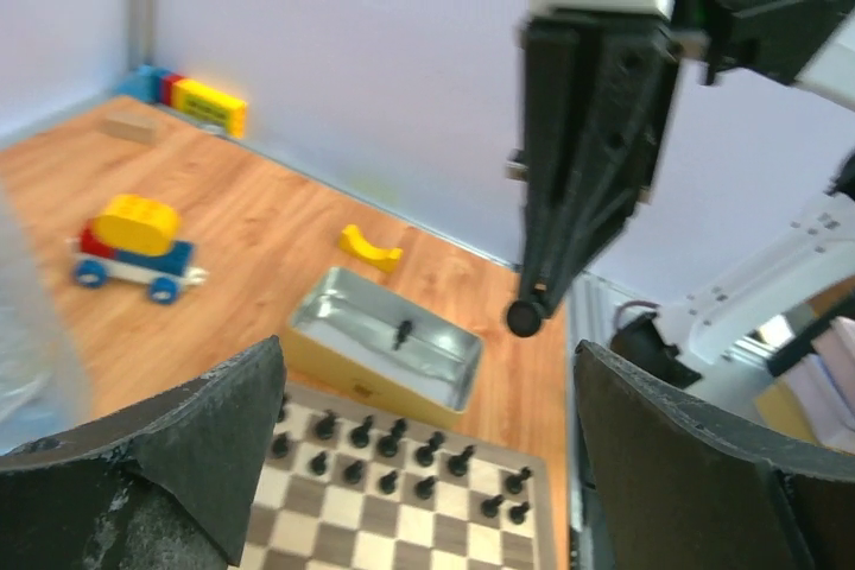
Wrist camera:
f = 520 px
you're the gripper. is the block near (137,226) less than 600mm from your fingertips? Yes
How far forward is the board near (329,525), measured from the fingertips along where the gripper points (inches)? 1.0in
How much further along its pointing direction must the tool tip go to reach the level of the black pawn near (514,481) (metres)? 0.080m
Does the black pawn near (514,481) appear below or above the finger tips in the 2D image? Below
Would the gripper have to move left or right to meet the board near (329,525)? Left
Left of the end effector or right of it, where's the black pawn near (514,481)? Right
